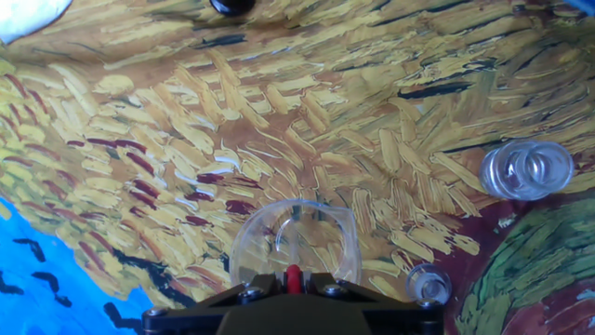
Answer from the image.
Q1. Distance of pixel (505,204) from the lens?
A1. Approximately 36.4 centimeters.

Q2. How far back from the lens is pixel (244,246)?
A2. Approximately 38.0 centimeters.

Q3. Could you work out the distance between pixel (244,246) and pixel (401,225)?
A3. Approximately 14.1 centimeters.

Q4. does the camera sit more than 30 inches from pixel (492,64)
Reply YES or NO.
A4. NO.

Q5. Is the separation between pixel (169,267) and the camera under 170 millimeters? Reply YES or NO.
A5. NO.

